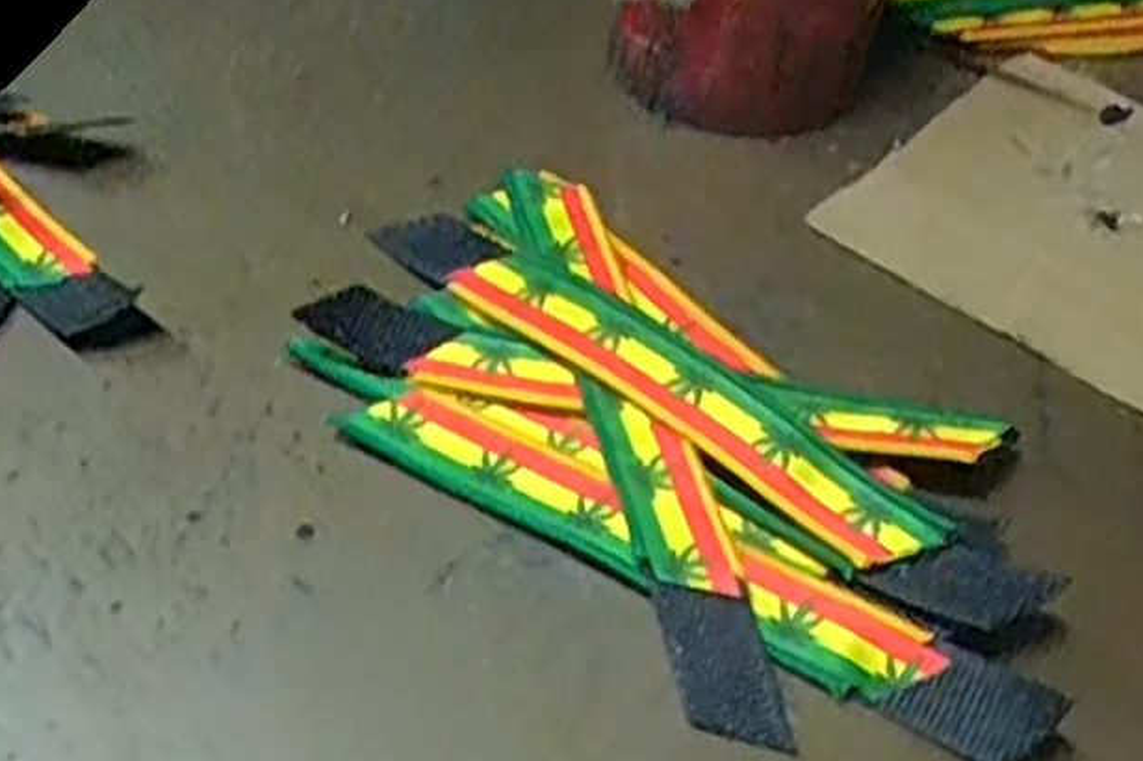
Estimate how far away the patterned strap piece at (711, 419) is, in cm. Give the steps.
Edges: (401, 224), (1021, 619)
True size ≈ 22.4 cm
Size in pixels = √((1021 − 401)² + (619 − 224)²) = 735 px
Focal length ≈ 1360 px
Distance = focal length × true size ÷ size in pixels = 1360 × 22.4 ÷ 735 = 41.4 cm
